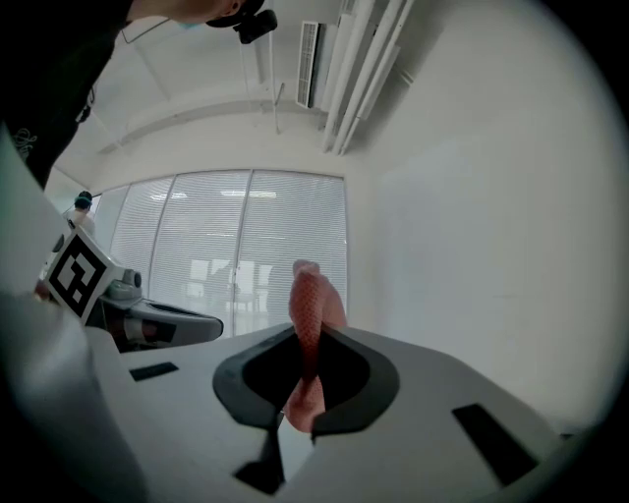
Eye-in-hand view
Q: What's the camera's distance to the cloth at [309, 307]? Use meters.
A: Somewhere near 0.080 m.
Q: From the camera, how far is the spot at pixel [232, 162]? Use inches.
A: Around 60.0 in.
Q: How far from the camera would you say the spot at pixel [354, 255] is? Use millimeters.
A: About 1456 mm.
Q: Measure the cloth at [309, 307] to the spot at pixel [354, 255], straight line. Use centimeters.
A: Somewhere around 143.5 cm.
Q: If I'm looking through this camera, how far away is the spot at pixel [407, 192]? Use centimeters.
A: Roughly 99.6 cm.
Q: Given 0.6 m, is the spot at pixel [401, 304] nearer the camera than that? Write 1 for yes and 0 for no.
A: 0
